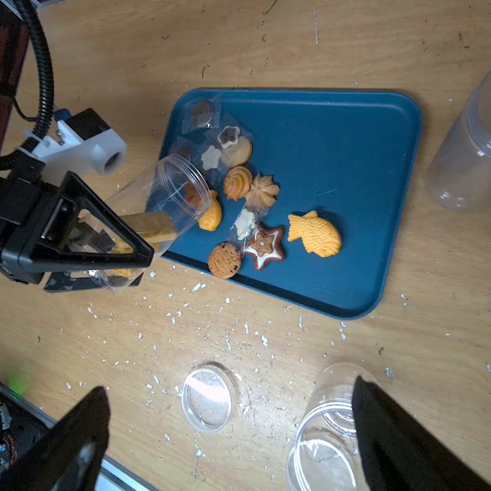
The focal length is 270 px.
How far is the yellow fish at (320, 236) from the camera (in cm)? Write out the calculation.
Actual size ≈ 6.1 cm
Edge pixels: (288, 217), (340, 248)
Size in the image = sqrt((340 - 288)^2 + (248 - 217)^2) = 61 px
Distance = focal length * actual size / size in the image = 270 * 6.1 / 61 = 27.0 cm
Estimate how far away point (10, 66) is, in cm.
63.9
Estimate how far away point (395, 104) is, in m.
0.282
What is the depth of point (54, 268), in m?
0.180
